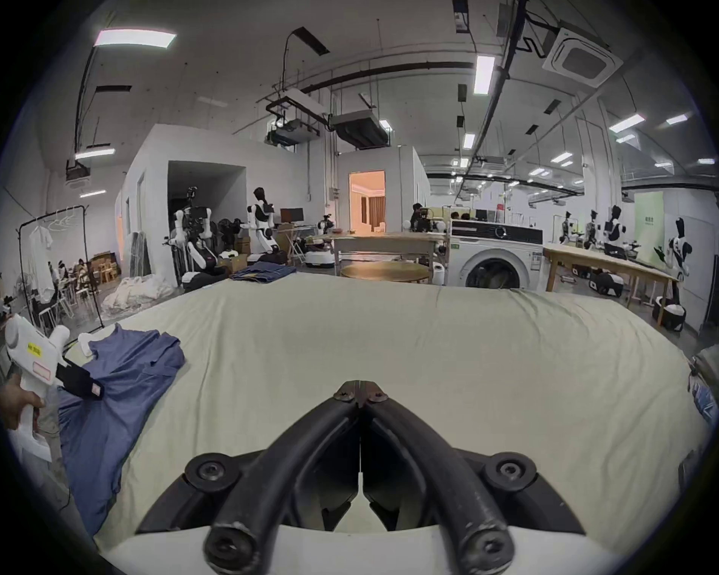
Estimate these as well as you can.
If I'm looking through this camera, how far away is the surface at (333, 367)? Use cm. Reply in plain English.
About 36.2cm from the camera.
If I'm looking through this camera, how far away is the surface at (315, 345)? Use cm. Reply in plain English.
About 43.1cm from the camera.
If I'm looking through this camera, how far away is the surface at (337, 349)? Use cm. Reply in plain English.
About 41.8cm from the camera.
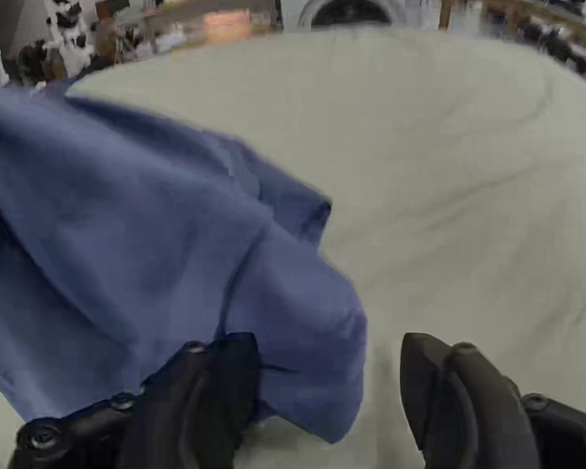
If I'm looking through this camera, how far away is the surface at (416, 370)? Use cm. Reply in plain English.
About 7.6cm from the camera.
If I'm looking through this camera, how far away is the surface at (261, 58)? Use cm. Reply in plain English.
About 47.3cm from the camera.
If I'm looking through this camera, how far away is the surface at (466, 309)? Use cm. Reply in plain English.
About 13.7cm from the camera.
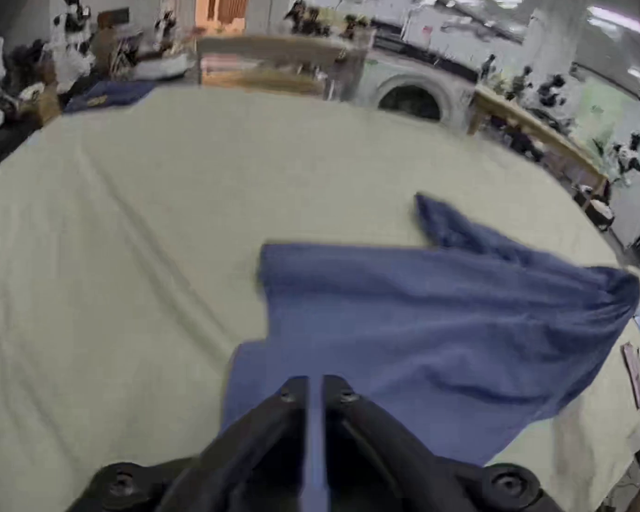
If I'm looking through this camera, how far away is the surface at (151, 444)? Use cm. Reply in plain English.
About 14.0cm from the camera.
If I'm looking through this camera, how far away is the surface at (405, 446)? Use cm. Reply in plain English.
About 6.6cm from the camera.
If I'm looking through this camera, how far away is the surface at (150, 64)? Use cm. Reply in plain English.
About 228.0cm from the camera.
